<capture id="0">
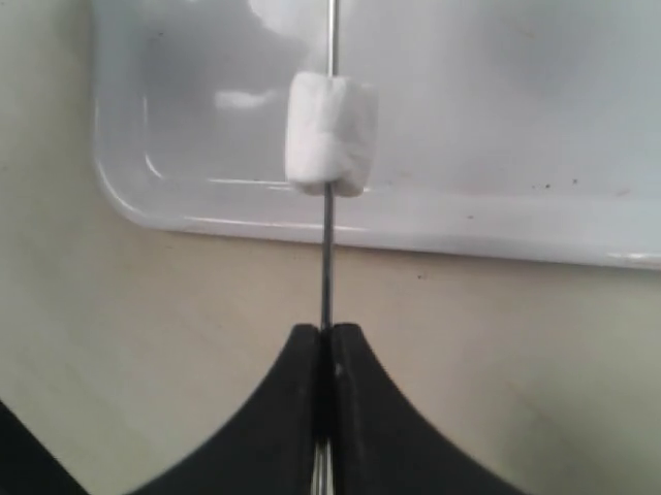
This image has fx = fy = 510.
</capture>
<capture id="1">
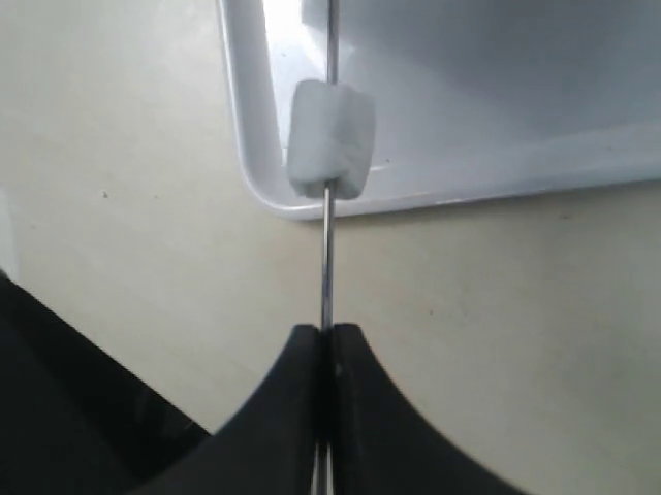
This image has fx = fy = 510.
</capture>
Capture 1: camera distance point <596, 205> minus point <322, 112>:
0.07 meters
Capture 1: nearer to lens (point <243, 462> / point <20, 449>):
point <243, 462>
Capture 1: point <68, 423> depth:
0.34 meters
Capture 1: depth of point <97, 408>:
0.32 meters
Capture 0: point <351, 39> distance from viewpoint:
0.17 meters
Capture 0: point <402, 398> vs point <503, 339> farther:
point <503, 339>
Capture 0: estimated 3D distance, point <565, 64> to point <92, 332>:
0.21 meters
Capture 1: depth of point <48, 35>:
0.31 meters
